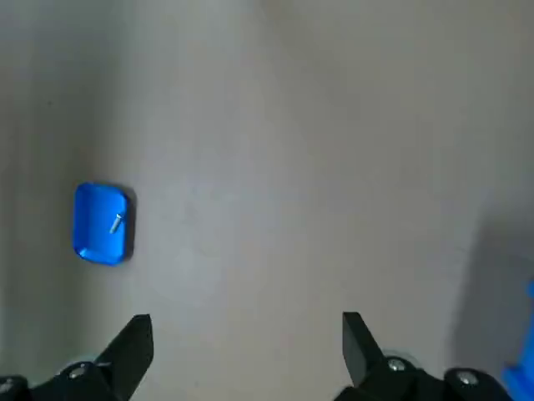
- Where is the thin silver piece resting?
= It is resting in the small blue dish.
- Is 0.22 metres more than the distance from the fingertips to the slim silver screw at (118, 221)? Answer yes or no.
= No.
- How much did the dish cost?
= The photo doesn't show the dish's price, so I can't tell.
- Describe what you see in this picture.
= A small blue dish holding a thin silver piece sits on a plain, pale greyish surface. The black fingers of a gripper reach in from the bottom edge, and part of another blue object shows at the right edge.
